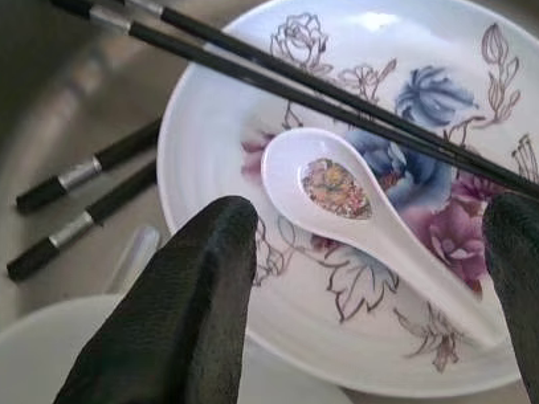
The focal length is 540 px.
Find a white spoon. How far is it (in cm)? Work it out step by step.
Position in the image: (338, 191)
Edge pixels: (275, 139), (481, 345)
Apparent span = √((481 - 275)² + (345 - 139)²) = 291 px
Real span ≈ 11.2 cm
Depth = focal length × real span / apparent span = 540 × 11.2 / 291 = 20.8 cm
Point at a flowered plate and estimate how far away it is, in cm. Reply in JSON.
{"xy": [497, 131], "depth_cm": 23.6}
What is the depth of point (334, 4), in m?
0.238
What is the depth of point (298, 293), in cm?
19.9
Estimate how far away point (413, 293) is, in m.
0.203
